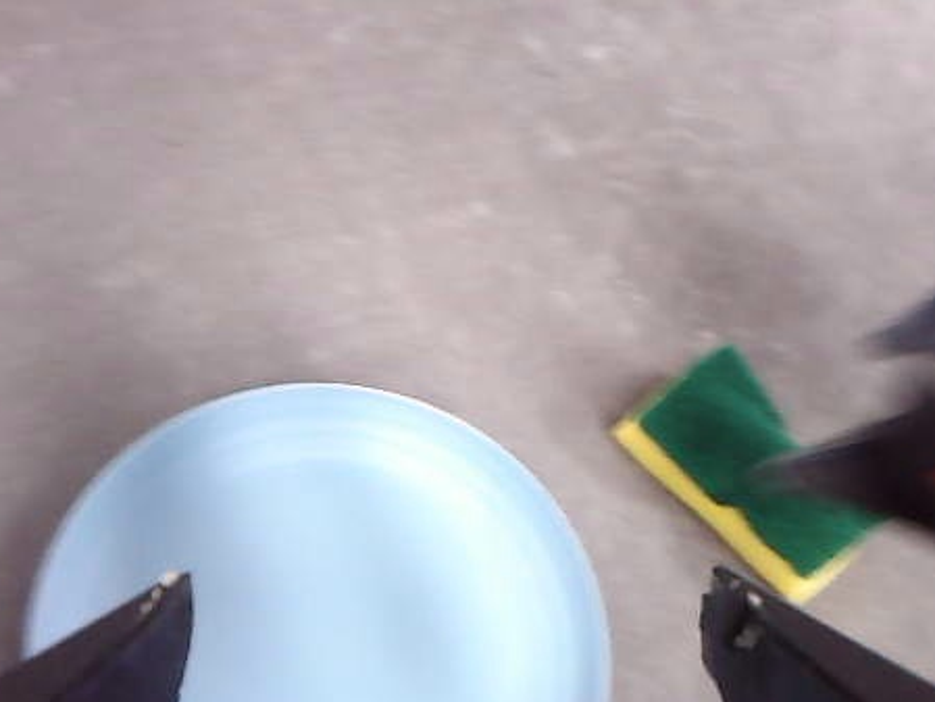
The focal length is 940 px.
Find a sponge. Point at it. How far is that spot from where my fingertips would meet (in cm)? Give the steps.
Where the fingertips would meet: at (456, 638), depth ≈ 12.3 cm
Sponge: at (713, 425), depth ≈ 40.9 cm
Forward = object depth − fingertip depth = 40.9 − 12.3 = 28.6 cm
Right of the fingertips ≈ 11.3 cm
Down from the fingertips ≈ -2.3 cm
Distance = √(forward² + right² + down²) = √(28.6² + 11.3² + (-2.3)²) = 30.8 cm
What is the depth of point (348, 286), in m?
0.456
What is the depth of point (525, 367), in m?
0.452
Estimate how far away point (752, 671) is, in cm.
11.5
